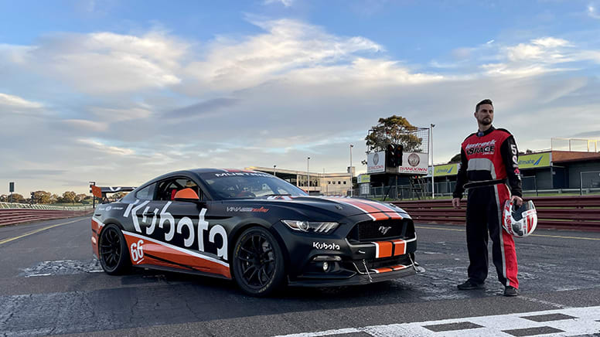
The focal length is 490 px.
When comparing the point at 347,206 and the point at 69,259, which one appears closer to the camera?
the point at 347,206

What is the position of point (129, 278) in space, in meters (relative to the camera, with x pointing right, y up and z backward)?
(-2.12, -1.37, -6.12)

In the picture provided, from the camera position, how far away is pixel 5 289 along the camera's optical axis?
18.0 feet

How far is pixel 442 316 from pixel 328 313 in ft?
2.94

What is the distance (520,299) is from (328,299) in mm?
1747

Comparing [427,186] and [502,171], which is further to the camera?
[427,186]

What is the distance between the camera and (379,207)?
489cm

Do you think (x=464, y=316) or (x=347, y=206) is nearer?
(x=464, y=316)

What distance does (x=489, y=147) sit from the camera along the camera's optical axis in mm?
4910

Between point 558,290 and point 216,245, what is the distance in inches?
135

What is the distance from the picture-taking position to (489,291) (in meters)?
4.90

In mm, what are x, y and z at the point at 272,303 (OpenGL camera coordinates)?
(-245, -1204, -4395)

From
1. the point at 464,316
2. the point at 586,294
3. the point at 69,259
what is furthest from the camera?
the point at 69,259

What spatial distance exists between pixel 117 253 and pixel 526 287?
4918 mm

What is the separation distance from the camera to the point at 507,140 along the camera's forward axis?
480 centimetres

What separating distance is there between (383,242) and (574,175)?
136ft

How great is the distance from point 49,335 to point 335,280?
2276 mm

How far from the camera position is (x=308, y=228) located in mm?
4449

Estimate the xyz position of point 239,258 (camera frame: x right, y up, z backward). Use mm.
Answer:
(-594, -882, -4820)

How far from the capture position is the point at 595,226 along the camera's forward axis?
12445 mm

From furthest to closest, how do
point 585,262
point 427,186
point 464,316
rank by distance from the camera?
point 427,186 → point 585,262 → point 464,316

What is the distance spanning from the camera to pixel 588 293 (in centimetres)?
469

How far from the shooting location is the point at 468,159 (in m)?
5.13
